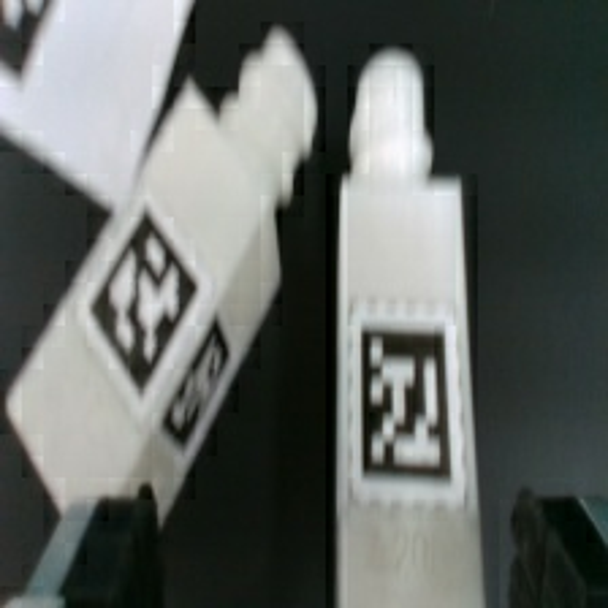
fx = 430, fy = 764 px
### How much distance separates the camera from the point at (313,574)?
(1) 20.5 centimetres
(2) 11.9 centimetres
(2)

### Need the closer of the point at (484,514) and the point at (517,44) to the camera.
(1) the point at (517,44)
(2) the point at (484,514)
(2)

### How far would I have to move to get from the point at (484,514) to the point at (275,270) in a straight line?
(1) 4.2 centimetres
(2) 12.1 centimetres
(3) 2.5 centimetres
(4) 7.1 centimetres
(4)

### Compared with the point at (275,270), is the point at (204,90) closer to the camera?
(1) Yes
(2) No
(2)

